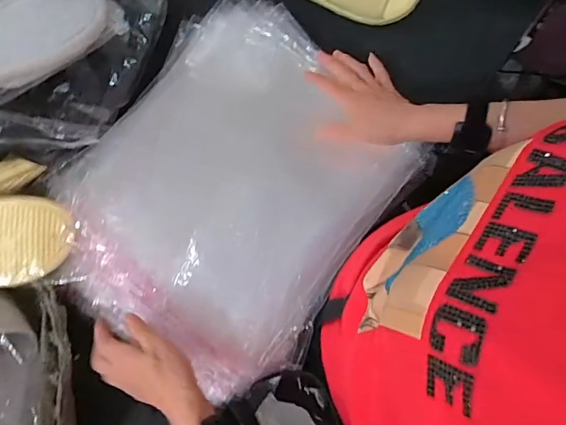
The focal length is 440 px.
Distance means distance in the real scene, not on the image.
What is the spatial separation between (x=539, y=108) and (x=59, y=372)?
58.0 centimetres

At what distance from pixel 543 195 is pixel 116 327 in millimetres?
501

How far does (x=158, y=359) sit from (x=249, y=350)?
0.394ft

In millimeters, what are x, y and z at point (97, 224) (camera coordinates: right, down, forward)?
(-234, 15, 545)

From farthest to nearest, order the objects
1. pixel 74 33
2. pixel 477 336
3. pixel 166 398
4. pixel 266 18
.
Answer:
pixel 266 18 → pixel 74 33 → pixel 166 398 → pixel 477 336

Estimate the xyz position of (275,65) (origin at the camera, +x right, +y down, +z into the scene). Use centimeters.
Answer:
(-1.0, -19.9, 58.5)

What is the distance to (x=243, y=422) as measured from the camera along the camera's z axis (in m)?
0.44

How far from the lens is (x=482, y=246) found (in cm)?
24.1

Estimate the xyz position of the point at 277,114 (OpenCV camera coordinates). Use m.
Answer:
(-0.008, -0.128, 0.571)

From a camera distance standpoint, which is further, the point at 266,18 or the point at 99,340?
the point at 266,18

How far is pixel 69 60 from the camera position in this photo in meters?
0.50

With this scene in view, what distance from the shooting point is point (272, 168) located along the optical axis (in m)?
0.59

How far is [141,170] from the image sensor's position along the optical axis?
22.29 inches

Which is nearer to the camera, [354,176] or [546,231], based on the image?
[546,231]

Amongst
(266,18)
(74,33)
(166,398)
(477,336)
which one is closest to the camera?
(477,336)

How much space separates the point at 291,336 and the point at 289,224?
0.14 m

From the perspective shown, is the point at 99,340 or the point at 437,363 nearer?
the point at 437,363

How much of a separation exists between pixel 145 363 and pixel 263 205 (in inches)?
9.65

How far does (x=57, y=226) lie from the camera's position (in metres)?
0.54

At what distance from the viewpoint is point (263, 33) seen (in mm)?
587

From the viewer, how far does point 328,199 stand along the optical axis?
582mm

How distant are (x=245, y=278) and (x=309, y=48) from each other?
314mm

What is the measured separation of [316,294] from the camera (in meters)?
0.54
